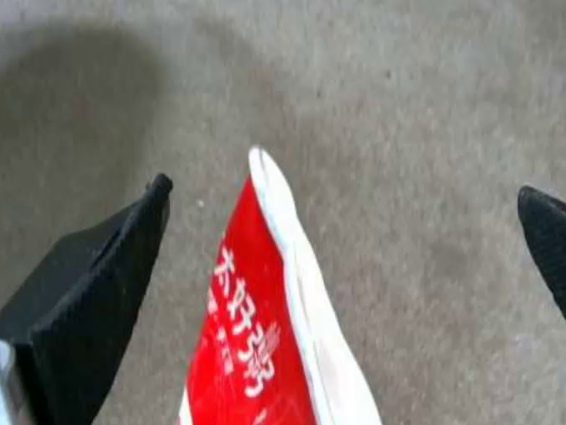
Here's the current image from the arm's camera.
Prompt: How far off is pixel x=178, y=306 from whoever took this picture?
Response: Pixel x=178, y=306 sits about 0.259 meters away.

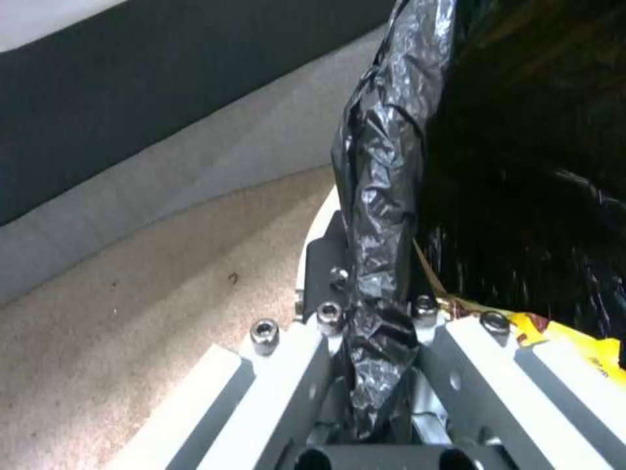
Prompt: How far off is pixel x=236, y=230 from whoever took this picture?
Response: Pixel x=236, y=230 sits about 0.529 meters away.

